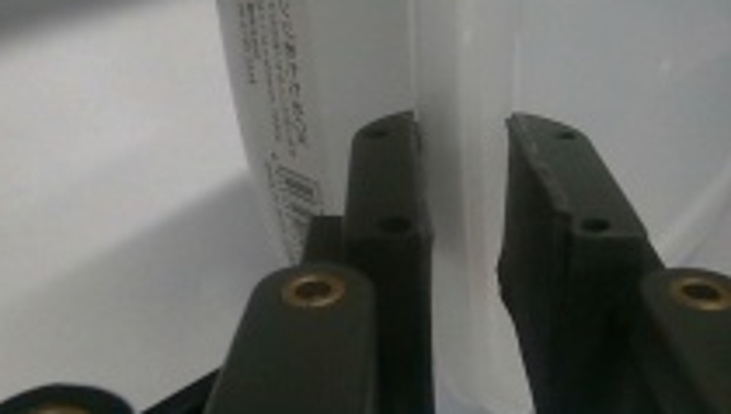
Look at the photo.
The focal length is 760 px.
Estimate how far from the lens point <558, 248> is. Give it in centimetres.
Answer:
8.5 centimetres
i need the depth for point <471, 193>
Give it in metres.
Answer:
0.120 metres
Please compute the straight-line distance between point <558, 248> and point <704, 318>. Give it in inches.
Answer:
0.7 inches
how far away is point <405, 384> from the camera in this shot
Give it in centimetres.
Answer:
8.5 centimetres
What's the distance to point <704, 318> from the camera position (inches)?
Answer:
2.8 inches
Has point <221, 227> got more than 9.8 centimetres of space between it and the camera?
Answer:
yes
